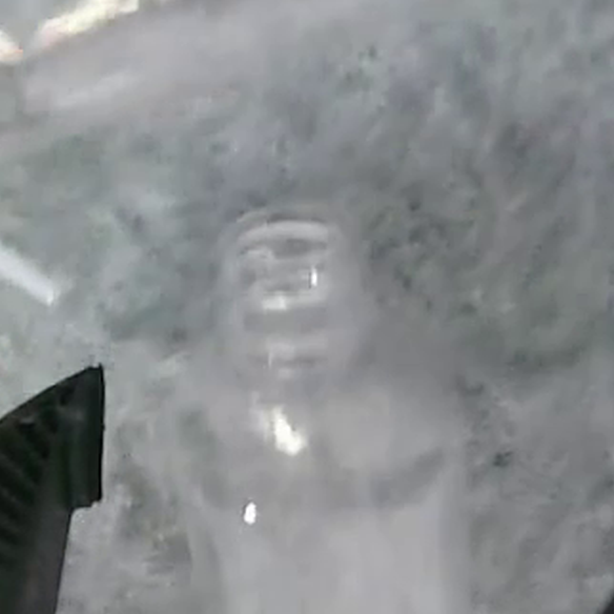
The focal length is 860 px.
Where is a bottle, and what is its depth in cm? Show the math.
Location: (321, 464)
Endpoints: (181, 472), (459, 460)
Size in the image = √((459 − 181)² + (472 − 460)²) = 278 px
Physical size ≈ 4.9 cm
Distance = focal length × physical size ÷ size in the image = 860 × 4.9 ÷ 278 = 15.2 cm
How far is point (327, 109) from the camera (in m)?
0.125
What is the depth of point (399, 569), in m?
0.162
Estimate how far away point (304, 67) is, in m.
0.122
